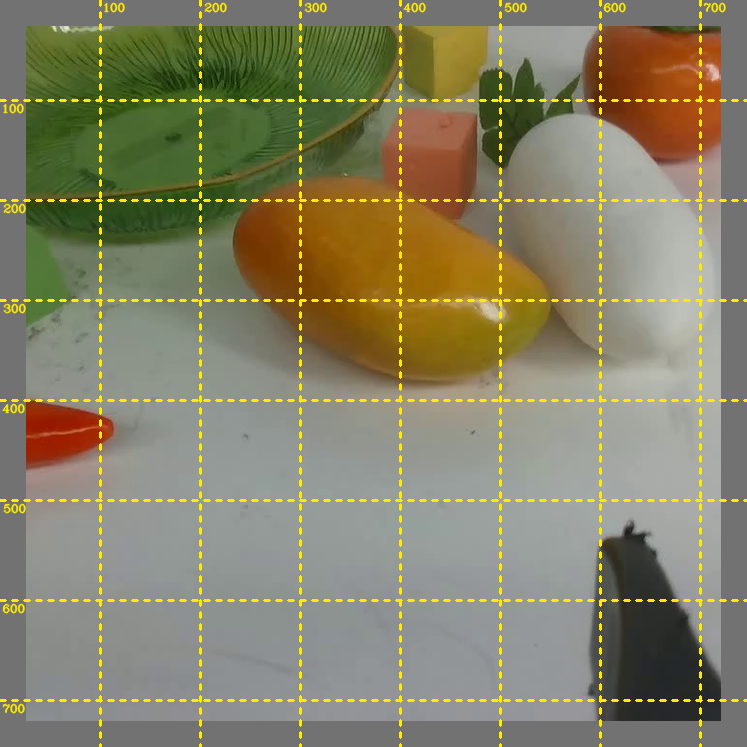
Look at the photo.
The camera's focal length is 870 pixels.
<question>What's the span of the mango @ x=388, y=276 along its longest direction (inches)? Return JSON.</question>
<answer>{"value_in": 4.4}</answer>
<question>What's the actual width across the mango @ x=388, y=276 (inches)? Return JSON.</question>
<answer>{"value_in": 2.4}</answer>
